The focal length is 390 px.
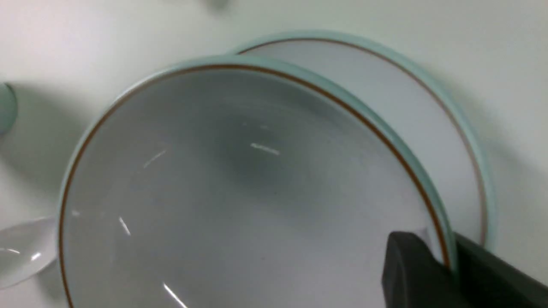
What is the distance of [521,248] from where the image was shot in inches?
7.51

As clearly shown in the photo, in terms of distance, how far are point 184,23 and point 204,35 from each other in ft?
0.055

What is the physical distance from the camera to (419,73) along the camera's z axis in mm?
201

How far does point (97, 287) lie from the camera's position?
159mm

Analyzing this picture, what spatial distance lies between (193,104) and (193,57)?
0.355 feet

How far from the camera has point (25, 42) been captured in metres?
0.284

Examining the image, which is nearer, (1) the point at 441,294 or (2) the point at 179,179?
(1) the point at 441,294

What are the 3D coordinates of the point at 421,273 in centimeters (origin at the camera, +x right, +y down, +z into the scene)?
(3.2, 2.6, 9.0)

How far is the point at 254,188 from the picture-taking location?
0.520 ft

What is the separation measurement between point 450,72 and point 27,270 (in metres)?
0.292

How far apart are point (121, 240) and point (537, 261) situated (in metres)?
0.192

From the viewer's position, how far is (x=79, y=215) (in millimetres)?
152

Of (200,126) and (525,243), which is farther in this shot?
(525,243)

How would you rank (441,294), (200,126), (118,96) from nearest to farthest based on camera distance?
1. (441,294)
2. (200,126)
3. (118,96)

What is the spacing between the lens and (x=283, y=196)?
15.6 cm

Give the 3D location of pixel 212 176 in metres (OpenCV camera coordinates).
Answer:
(-0.028, 0.006, 0.160)

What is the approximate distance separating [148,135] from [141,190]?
0.076ft

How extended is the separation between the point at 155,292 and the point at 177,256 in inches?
0.69

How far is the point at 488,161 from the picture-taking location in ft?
0.639

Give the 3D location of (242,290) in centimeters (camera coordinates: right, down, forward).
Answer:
(-1.7, 5.5, 16.5)

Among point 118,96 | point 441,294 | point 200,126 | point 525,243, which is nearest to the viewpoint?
point 441,294

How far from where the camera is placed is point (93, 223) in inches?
6.10

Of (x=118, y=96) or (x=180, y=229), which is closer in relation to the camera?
(x=180, y=229)
